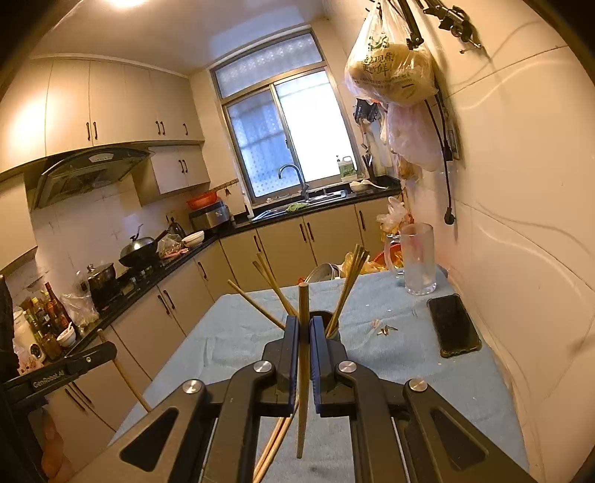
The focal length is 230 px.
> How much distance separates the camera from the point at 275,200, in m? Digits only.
2.23
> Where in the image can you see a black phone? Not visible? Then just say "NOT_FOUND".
453,330
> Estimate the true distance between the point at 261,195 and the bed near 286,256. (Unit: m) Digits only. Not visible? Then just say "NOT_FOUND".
NOT_FOUND
